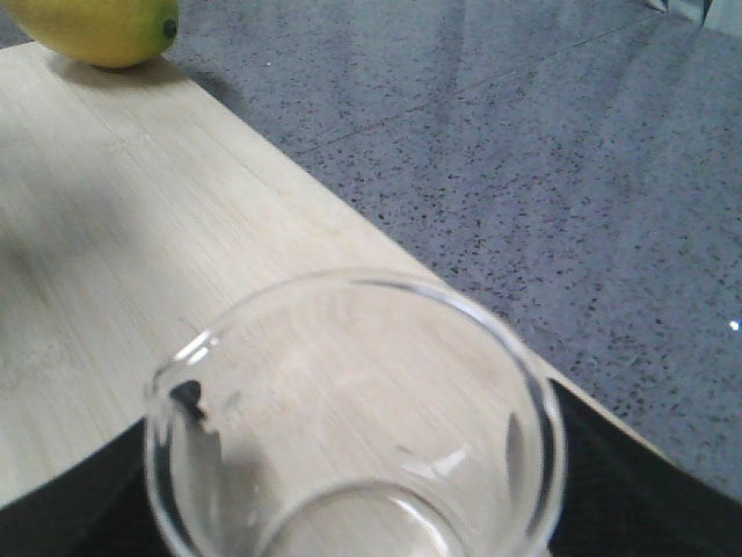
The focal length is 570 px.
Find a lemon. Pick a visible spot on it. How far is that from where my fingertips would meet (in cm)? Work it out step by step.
Where the fingertips would meet: at (378, 420), depth: about 11.7 cm
Lemon: at (107, 34), depth: about 24.7 cm
Forward = object depth - fingertip depth = 24.7 - 11.7 = 13.0 cm
Right of the fingertips: about -11.7 cm
Down from the fingertips: about -13.2 cm
Straight-line distance = sqrt(forward^2 + right^2 + down^2) = sqrt(13.0^2 + (-11.7)^2 + (-13.2)^2) = 21.9 cm
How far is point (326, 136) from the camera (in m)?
0.273
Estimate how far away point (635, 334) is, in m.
0.182
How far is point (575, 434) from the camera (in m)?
0.090
